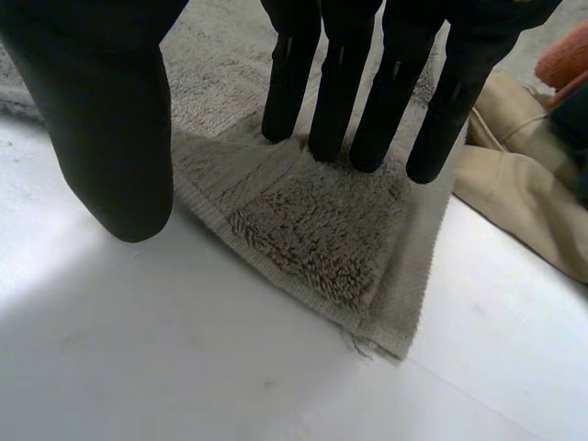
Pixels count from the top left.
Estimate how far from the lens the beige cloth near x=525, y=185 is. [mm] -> 190 millimetres
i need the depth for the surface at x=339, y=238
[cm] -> 12.8 centimetres
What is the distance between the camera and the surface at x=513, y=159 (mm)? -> 197 millimetres
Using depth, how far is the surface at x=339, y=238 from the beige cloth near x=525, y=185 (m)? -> 0.125 metres
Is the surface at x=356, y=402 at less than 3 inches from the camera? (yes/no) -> no
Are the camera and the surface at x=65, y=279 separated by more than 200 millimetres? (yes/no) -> no
